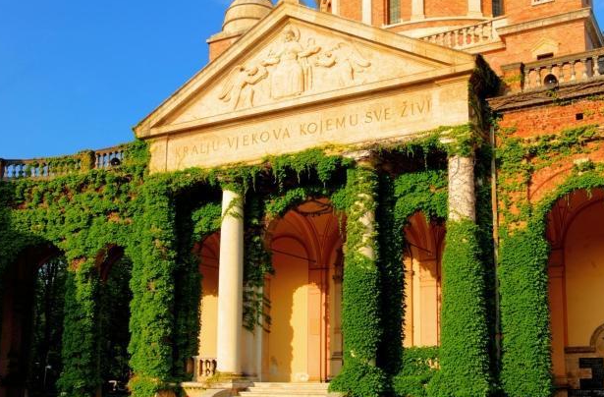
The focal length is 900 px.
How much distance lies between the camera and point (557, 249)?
25.1 m

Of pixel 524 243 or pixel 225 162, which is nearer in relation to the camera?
pixel 524 243

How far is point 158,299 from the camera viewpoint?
26205 millimetres

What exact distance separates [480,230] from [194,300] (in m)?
9.25

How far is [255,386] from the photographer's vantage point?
80.1 feet

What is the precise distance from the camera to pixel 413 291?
28273 millimetres

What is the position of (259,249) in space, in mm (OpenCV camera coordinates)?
(-1170, 1406, 25672)

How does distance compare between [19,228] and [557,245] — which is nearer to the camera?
[557,245]

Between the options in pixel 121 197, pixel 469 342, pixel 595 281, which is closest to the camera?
pixel 469 342

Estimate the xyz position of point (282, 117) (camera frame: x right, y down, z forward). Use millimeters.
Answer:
(-538, -2264, 25096)

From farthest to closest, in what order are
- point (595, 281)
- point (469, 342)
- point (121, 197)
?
point (121, 197)
point (595, 281)
point (469, 342)

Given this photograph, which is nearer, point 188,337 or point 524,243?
point 524,243

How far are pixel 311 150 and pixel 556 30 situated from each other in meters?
8.50

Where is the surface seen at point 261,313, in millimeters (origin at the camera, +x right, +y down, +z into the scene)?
(-1096, 3184, 25443)

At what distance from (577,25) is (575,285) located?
7.64m

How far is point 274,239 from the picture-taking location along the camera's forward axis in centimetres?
3135

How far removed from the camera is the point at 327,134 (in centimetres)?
2414

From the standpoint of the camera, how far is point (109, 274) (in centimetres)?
3406

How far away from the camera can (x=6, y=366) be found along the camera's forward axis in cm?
3191

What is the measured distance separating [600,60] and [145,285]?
46.4ft

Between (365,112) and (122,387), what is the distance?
20.4m

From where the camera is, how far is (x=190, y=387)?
2554 cm

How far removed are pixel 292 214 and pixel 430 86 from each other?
931 centimetres
